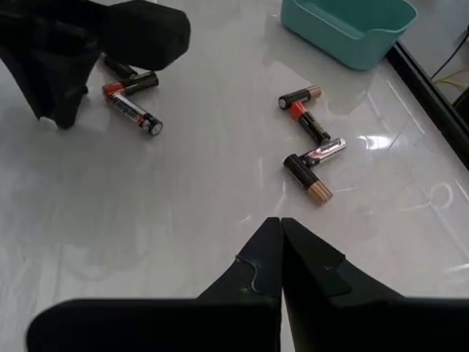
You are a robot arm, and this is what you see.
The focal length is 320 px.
**What's the approach-axis offset to the teal plastic bin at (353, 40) from the fingertips? Tell me briefly.**
It's 29.2 cm.

**Forward gap along the gripper's pointing direction between gripper tips and the battery at (133, 111)? Tell me briefly.**
Around 16.8 cm to go.

**Could you work out how far sideways the hand has to go to line up with the battery at (133, 111)? Tell me briefly.**
10.6 cm left to line up with the battery at (133, 111).

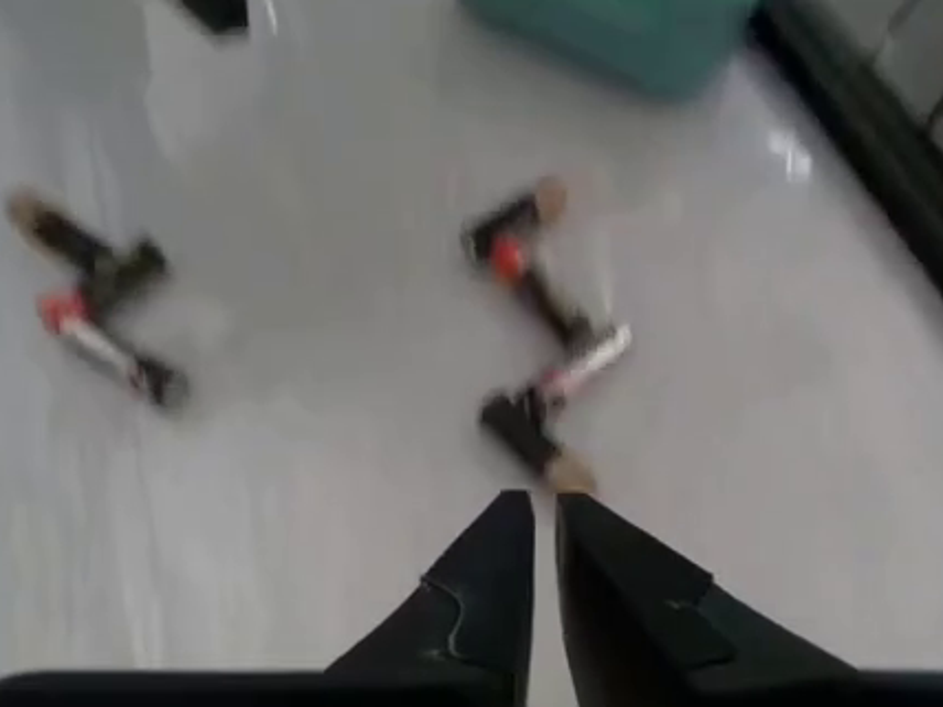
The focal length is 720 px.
**What's the approach-axis offset to the teal plastic bin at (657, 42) from the fingertips? Tell me briefly.**
It's 24.8 cm.

**Could you work out how far sideways the hand has to go to line up with the teal plastic bin? Reply in plain English.**
7.0 cm right to line up with the teal plastic bin.

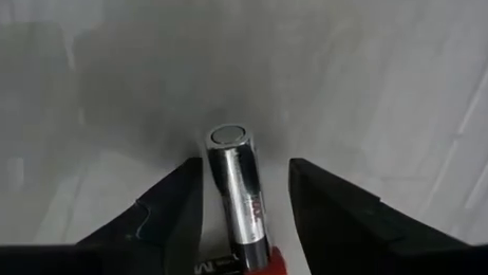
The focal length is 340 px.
**Could you work out how far sideways the hand has to go to line up with the bigger Duracell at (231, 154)? Tell me briefly.**
0.5 cm left to line up with the bigger Duracell.

